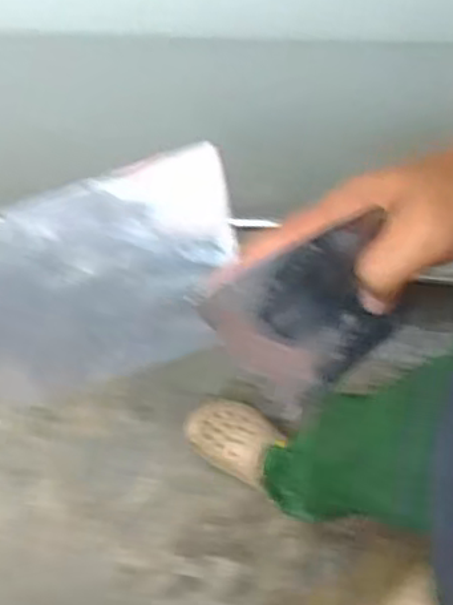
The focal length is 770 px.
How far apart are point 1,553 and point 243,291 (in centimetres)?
126.0

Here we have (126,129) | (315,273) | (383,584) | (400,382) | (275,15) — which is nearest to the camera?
(315,273)

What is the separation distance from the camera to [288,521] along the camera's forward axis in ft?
4.68

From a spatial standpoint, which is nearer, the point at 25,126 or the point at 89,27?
the point at 89,27

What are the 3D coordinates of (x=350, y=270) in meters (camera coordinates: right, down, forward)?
(0.062, -0.017, 0.377)

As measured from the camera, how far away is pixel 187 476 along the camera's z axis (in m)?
1.46

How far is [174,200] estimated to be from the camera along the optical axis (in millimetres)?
395

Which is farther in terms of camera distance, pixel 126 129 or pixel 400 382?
pixel 126 129

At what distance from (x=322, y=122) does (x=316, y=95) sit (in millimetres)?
49

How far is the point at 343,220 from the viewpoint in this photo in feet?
1.16

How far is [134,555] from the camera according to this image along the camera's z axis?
144.4cm

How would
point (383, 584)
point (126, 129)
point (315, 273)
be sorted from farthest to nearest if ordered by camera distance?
point (383, 584)
point (126, 129)
point (315, 273)

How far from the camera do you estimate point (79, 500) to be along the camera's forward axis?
1.48 metres

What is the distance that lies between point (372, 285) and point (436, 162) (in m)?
0.07

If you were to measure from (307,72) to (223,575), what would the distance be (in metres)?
0.99

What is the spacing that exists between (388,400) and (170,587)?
78.3 cm

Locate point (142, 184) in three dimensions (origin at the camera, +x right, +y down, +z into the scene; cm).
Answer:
(-4.1, -6.2, 40.1)

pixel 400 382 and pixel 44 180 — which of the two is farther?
pixel 44 180

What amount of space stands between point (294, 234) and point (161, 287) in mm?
75

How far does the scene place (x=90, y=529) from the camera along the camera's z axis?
146.3 cm

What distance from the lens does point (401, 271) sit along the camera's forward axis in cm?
36.0

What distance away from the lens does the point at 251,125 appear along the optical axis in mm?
827

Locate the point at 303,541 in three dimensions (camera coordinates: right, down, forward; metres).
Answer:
(0.145, 0.421, 1.423)
